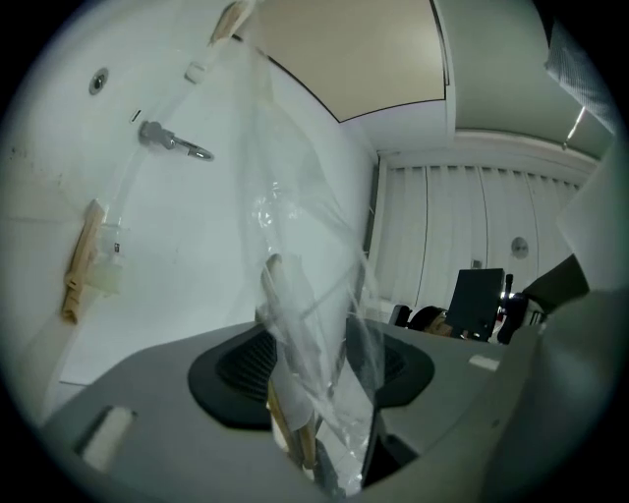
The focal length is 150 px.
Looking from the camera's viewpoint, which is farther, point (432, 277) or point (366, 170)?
point (366, 170)

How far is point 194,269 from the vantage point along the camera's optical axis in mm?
450

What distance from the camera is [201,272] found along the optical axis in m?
0.47

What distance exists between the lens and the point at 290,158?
2.427 ft

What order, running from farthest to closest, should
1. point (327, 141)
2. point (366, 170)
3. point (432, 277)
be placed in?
point (366, 170)
point (432, 277)
point (327, 141)

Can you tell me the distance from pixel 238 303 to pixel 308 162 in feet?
2.87

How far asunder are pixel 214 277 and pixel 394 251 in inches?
67.22

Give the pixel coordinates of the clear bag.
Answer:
(295,245)

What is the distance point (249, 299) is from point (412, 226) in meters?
1.76

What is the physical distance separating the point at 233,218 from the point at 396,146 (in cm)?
203.2

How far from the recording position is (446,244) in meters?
1.28

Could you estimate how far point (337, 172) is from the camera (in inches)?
43.70

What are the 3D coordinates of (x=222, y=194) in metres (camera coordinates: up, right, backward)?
(0.214, -0.356, -0.501)

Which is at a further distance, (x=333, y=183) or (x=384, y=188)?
(x=384, y=188)

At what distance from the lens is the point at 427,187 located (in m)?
1.48

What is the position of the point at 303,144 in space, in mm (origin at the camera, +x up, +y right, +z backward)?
(637, -70, -794)

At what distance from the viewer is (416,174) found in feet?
5.18

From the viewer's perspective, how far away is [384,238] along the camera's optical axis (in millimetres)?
1689
